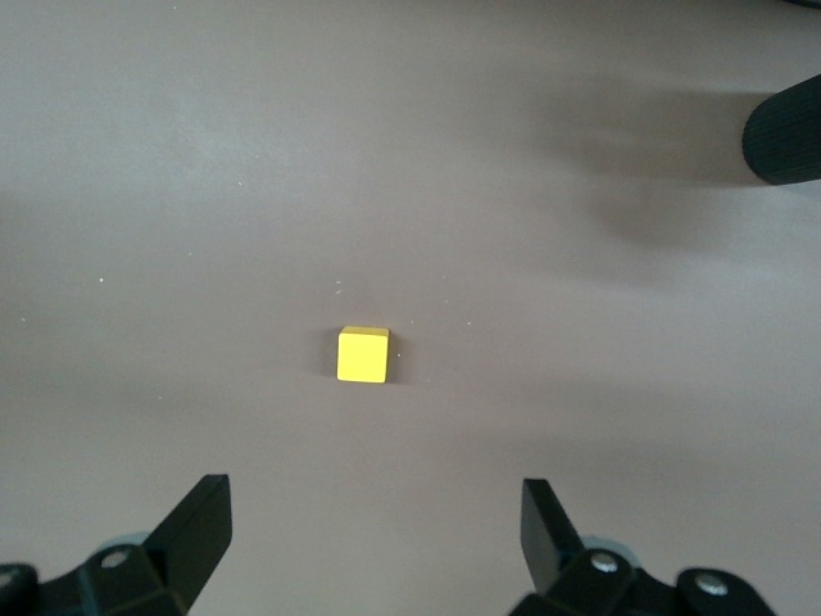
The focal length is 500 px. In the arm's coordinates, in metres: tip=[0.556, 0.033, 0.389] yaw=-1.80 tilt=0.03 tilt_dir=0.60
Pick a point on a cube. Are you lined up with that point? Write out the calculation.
Cube: at (363, 345)
Spot straight below the gripper: (407, 329)
Error right in the picture ≈ -0.044 m
Error up in the picture ≈ -0.010 m
Picture right, in the arm's axes = (cos(yaw), sin(yaw)) = (cos(-1.80), sin(-1.80)) = (-0.227, -0.974)
Picture up, in the arm's axes = (-sin(yaw), cos(yaw)) = (0.974, -0.227)
Move = error right × picture right + error up × picture up = -0.044 × (-0.227, -0.974) + (-0.010) × (0.974, -0.227) = (0.000, 0.045) m
Target = tip + move = (0.556, 0.033) + (0.000, 0.045) = (0.556, 0.078) m
Length of the move = √(0.000² + 0.045²) = 0.045 m
Lined up (within 0.02 m)? 0.045 ≥ 0.02, so no
